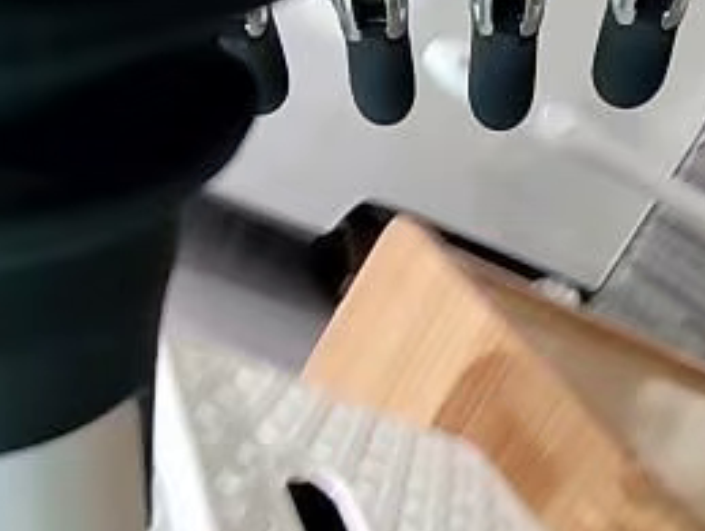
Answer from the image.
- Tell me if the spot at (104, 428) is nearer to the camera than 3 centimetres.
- No.
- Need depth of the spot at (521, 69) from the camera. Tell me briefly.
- The camera is separated from the spot at (521, 69) by 17.8 centimetres.
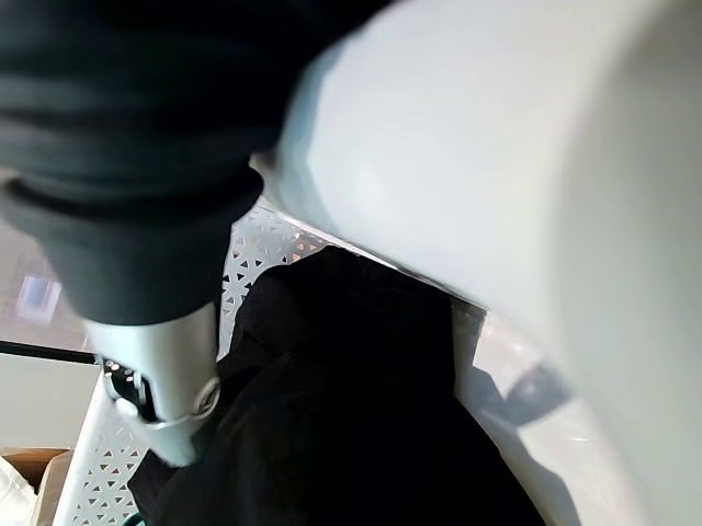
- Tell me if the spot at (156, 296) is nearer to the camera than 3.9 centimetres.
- No.
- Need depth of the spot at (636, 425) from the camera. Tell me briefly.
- The camera is separated from the spot at (636, 425) by 8.4 centimetres.
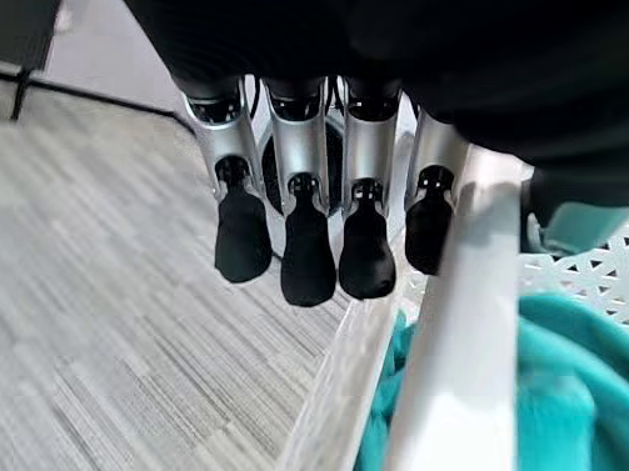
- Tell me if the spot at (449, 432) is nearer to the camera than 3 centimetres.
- No.
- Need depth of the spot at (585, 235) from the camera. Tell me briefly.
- The camera is separated from the spot at (585, 235) by 8.5 centimetres.
